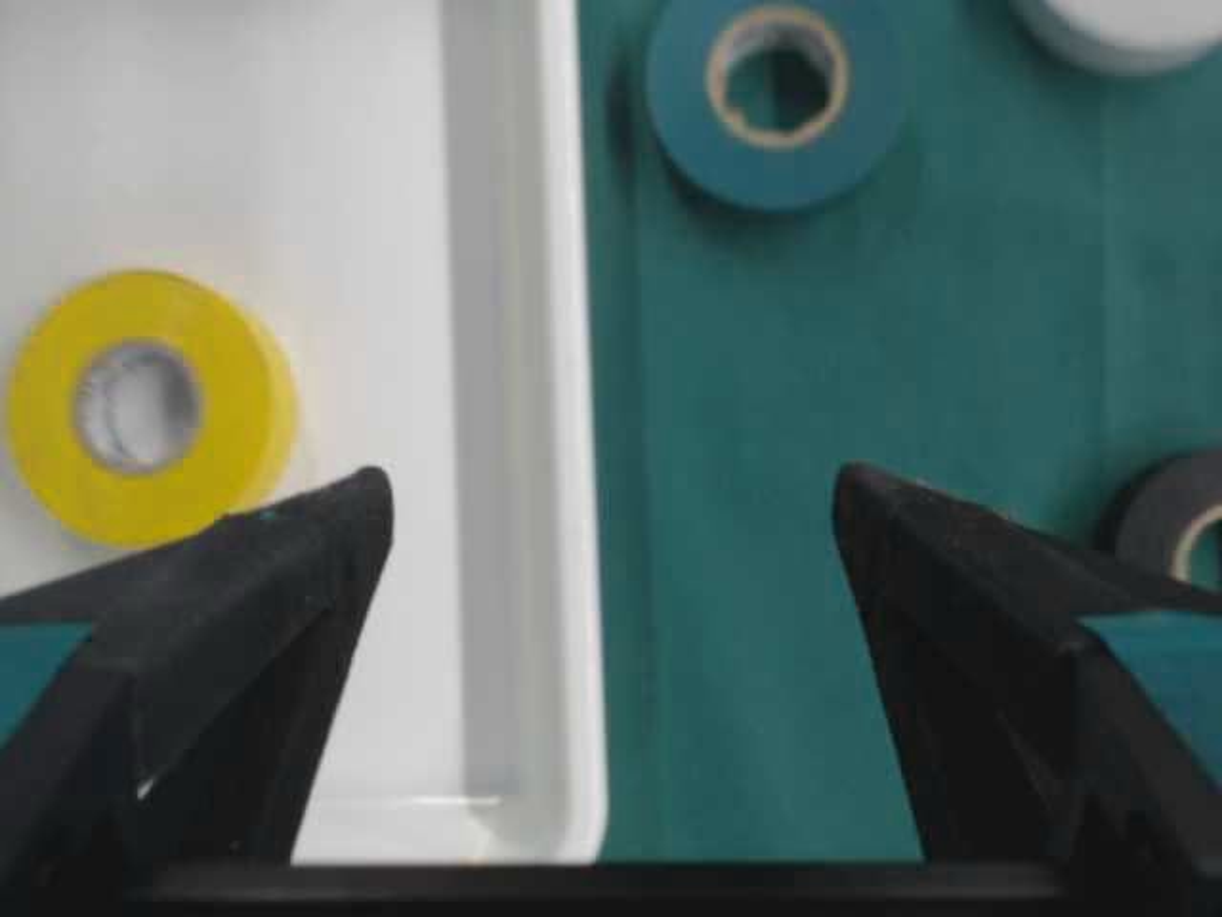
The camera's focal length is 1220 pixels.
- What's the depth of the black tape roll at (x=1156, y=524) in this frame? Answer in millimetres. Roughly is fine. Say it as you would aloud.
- Three hundred fourteen millimetres.
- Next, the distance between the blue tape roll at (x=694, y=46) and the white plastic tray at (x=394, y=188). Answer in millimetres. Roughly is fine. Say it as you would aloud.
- Ninety-three millimetres.
